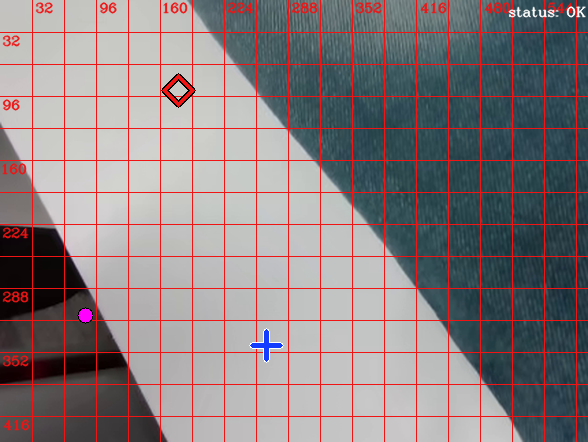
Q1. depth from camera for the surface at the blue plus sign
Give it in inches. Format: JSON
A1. {"result_in": 9.9}

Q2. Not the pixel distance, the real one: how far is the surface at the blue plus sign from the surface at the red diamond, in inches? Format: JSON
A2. {"result_in": 3.5}

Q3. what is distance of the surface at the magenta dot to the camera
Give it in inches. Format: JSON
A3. {"result_in": 45.2}

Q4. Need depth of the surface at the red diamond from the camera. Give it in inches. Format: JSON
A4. {"result_in": 10.8}

